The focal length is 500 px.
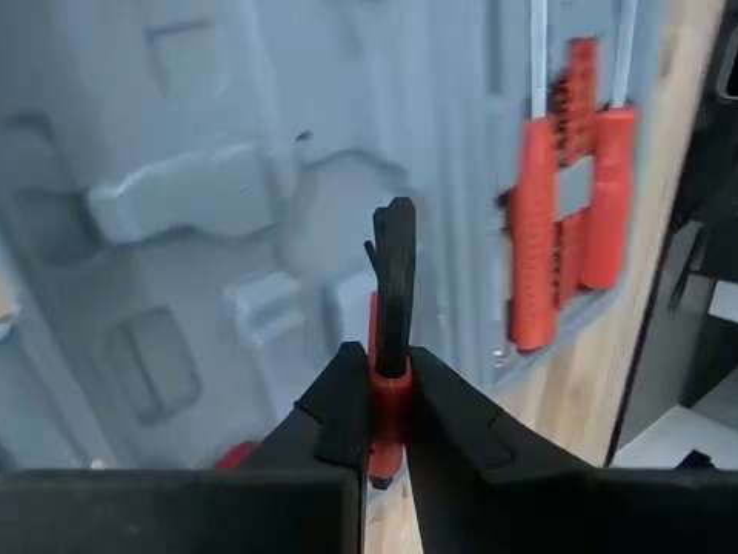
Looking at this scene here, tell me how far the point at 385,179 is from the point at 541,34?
8.1 centimetres

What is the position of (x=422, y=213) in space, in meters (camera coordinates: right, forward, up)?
(0.017, 0.166, 0.021)

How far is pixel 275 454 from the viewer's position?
0.199 ft

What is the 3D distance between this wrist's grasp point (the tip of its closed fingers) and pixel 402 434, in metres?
0.02

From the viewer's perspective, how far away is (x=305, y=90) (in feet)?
0.41

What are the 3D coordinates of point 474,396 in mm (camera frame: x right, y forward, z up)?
(17, 80, -19)

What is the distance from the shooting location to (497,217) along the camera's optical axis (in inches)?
7.58

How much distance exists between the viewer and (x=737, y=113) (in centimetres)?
31.9

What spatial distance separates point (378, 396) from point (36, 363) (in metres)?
0.08

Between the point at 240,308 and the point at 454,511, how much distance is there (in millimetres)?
88

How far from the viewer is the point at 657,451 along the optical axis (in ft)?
9.07

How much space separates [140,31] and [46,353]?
0.07 metres

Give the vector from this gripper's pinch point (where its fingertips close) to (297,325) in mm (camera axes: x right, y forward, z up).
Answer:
(-25, 35, 6)

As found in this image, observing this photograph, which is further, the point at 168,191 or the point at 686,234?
the point at 686,234

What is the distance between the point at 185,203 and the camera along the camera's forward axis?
119 millimetres

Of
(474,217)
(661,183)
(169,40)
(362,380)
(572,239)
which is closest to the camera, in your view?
(362,380)

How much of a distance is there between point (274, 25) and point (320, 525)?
0.362 ft

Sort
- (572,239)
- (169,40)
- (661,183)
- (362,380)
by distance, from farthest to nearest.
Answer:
(661,183)
(572,239)
(169,40)
(362,380)

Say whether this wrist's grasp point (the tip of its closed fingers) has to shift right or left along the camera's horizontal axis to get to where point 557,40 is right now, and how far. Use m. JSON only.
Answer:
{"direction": "right", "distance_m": 0.063}

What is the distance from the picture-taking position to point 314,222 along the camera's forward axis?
137 mm

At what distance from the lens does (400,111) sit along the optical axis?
14.8 centimetres

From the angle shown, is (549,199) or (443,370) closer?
(443,370)

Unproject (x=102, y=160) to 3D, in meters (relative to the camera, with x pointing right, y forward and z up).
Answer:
(-0.059, 0.106, 0.025)

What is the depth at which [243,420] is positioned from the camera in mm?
142

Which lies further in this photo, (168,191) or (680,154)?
(680,154)

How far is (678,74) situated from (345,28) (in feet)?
0.86

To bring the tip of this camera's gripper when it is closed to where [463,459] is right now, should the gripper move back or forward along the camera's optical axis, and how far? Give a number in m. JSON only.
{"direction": "back", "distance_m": 0.047}
